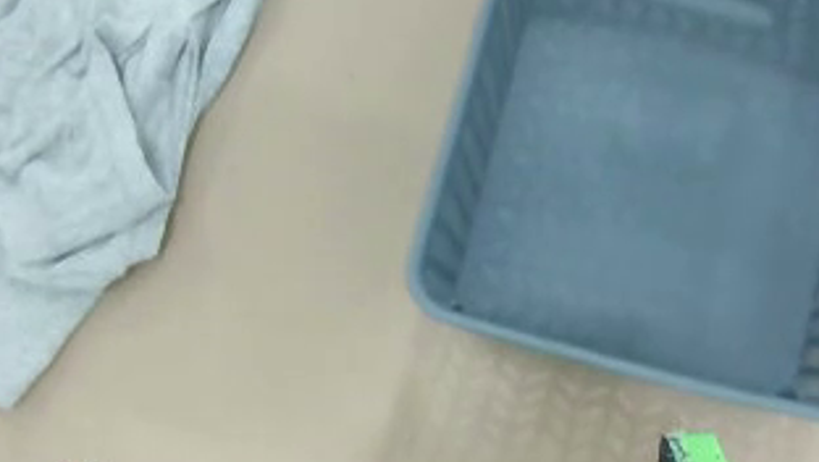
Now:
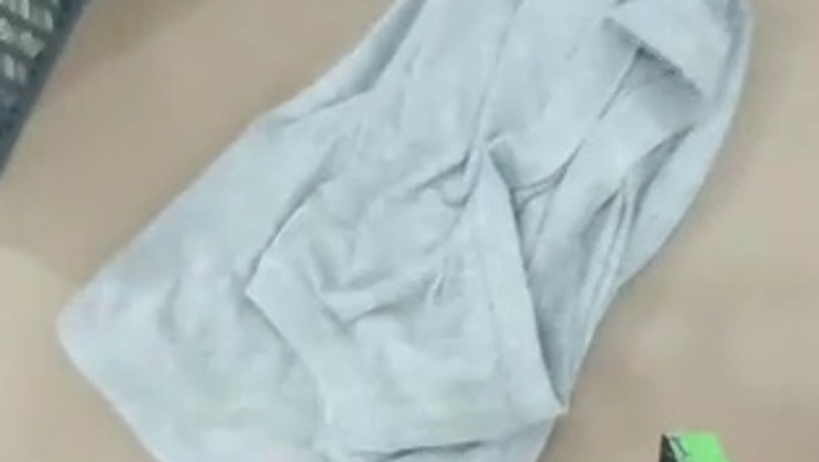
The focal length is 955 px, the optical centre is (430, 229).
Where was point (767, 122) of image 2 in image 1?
out of view
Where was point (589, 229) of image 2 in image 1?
[173, 71]
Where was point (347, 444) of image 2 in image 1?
[22, 259]
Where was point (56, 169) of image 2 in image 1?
out of view
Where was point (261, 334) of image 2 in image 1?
out of view
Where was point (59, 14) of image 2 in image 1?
out of view
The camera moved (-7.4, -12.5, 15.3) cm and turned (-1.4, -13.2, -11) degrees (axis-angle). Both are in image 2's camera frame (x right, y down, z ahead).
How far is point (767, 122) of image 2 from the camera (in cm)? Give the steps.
Same point in image 1: out of view, so can't triangulate
Estimated depth ≈ 42.1 cm
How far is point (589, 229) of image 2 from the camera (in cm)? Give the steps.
Same point in image 1: (173, 71)
Lens distortion: too large to triangulate
Estimated depth ≈ 42.0 cm
